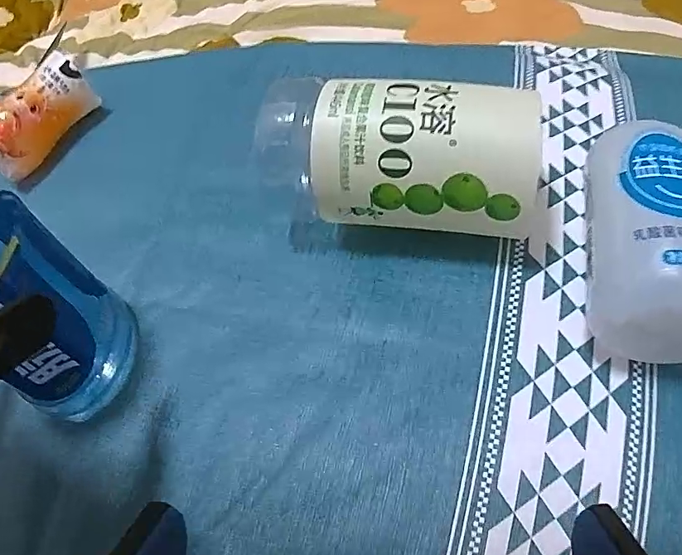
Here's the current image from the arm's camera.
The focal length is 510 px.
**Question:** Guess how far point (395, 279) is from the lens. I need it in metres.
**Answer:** approx. 0.210 m

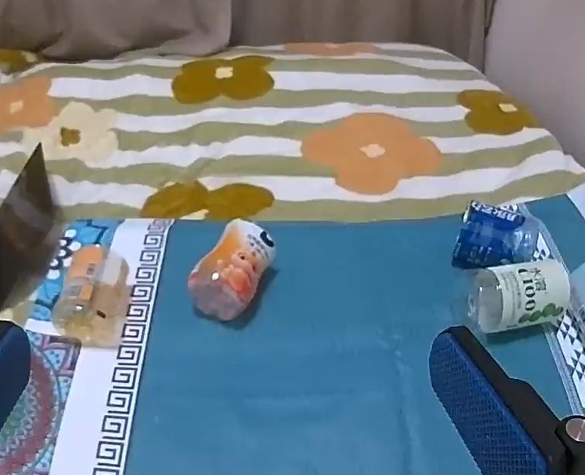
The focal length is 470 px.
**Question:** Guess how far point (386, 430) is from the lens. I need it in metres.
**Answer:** approx. 0.362 m

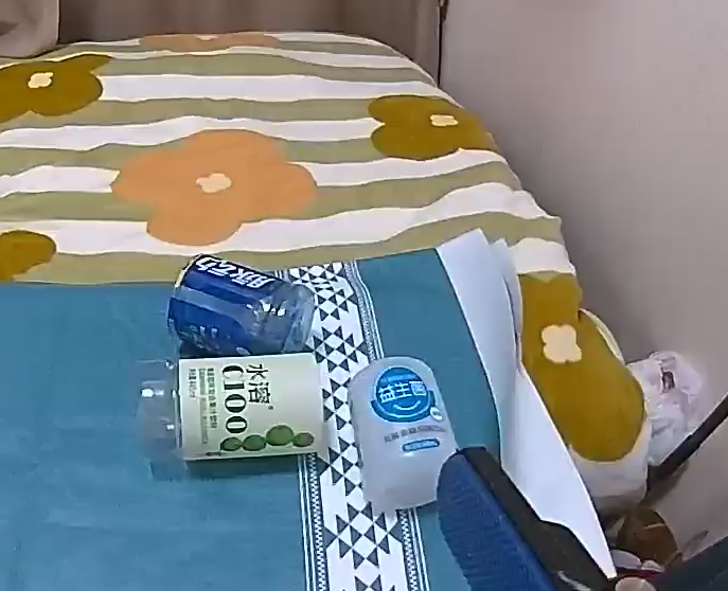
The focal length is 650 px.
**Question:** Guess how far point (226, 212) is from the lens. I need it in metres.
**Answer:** approx. 0.875 m

